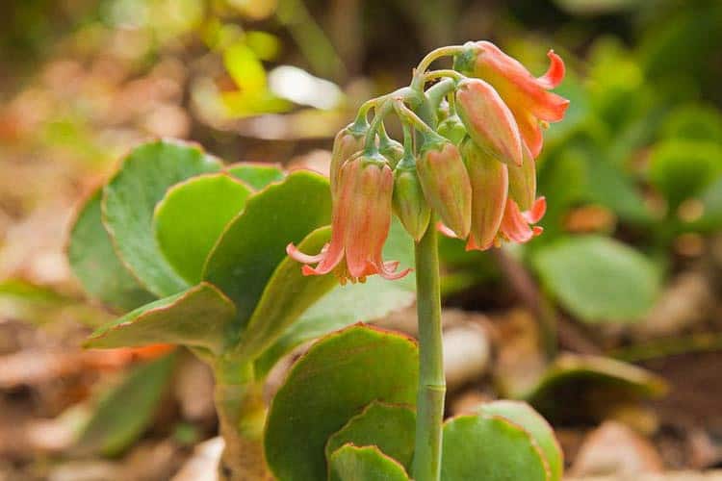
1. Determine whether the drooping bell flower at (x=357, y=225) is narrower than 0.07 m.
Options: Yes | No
Yes
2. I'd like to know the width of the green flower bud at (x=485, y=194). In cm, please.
1.1 cm.
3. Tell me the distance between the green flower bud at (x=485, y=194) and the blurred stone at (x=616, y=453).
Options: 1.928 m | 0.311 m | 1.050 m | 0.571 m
0.311 m
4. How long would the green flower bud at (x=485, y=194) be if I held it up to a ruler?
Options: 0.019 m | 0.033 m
0.033 m
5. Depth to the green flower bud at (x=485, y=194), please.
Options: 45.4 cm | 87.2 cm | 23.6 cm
45.4 cm
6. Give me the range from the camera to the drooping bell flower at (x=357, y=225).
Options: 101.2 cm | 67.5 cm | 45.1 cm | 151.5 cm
45.1 cm
